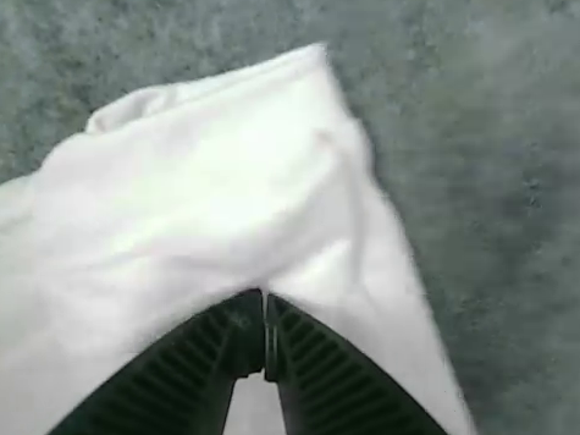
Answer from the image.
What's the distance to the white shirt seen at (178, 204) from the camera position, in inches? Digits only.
4.5
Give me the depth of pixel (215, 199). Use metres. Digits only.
0.115
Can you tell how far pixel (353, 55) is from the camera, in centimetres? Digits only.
13.2
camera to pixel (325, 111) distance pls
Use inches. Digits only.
4.6
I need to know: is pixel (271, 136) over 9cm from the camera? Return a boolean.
true
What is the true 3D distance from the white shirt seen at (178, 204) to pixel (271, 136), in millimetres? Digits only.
24
